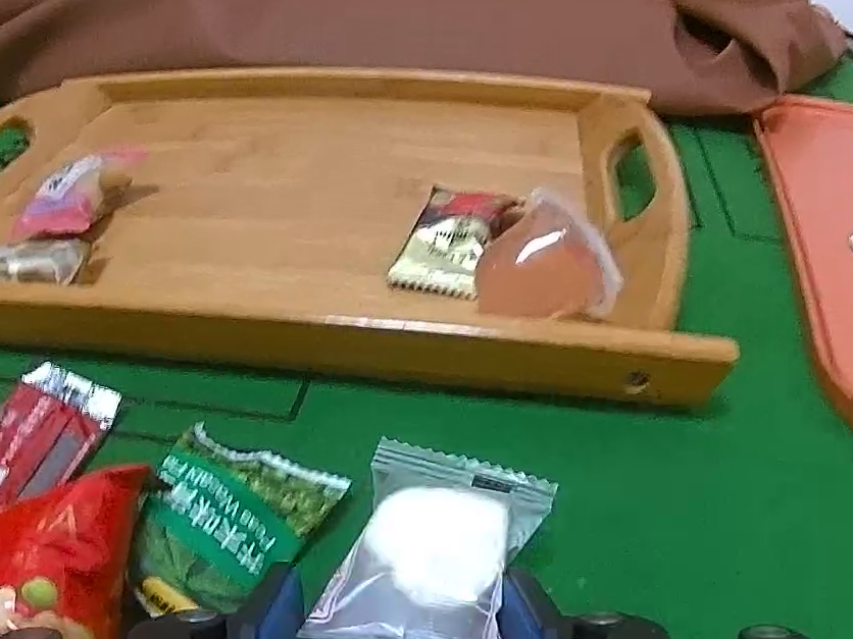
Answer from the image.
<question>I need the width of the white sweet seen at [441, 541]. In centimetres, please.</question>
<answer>Around 2.8cm across.</answer>
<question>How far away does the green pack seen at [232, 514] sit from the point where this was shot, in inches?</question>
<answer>About 7.5in.</answer>
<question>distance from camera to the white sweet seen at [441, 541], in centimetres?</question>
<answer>Around 14.7cm.</answer>
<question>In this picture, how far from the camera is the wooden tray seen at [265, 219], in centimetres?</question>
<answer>The wooden tray seen at [265, 219] sits about 32.1cm away.</answer>
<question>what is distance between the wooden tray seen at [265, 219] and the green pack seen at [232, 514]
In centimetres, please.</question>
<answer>I'd say 16.9cm.</answer>
